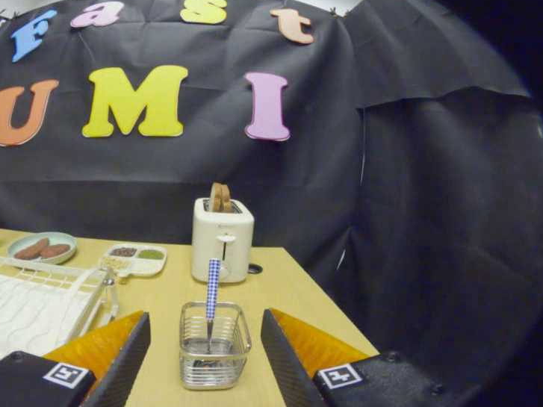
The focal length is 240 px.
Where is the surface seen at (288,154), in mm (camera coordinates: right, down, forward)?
(68, -204, 862)

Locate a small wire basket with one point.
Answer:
(213, 364)

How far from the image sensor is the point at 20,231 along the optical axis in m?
0.489

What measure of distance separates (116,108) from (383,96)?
3.144 feet

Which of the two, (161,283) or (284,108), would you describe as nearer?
(161,283)

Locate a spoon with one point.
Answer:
(213, 287)

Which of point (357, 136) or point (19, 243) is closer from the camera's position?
point (19, 243)

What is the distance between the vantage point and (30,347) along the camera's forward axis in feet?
0.424

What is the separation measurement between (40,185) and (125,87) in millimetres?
496

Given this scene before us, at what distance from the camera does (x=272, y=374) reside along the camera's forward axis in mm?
243

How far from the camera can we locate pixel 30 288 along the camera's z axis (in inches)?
9.55

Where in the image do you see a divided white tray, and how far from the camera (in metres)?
[134, 257], 0.509 metres

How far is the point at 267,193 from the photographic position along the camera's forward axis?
85.7 centimetres

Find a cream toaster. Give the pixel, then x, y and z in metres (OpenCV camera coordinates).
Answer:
(222, 237), at (-0.093, 0.075, 0.449)

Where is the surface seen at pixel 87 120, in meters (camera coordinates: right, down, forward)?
(-0.578, -0.341, 0.576)

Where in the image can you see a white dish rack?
[10, 305]

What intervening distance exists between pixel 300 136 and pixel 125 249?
0.733 meters

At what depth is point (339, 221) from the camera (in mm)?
987

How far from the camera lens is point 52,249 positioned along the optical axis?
1.354ft

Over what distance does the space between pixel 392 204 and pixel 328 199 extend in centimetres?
26.8

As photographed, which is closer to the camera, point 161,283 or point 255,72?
point 161,283

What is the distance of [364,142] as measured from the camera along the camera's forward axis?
3.083 ft
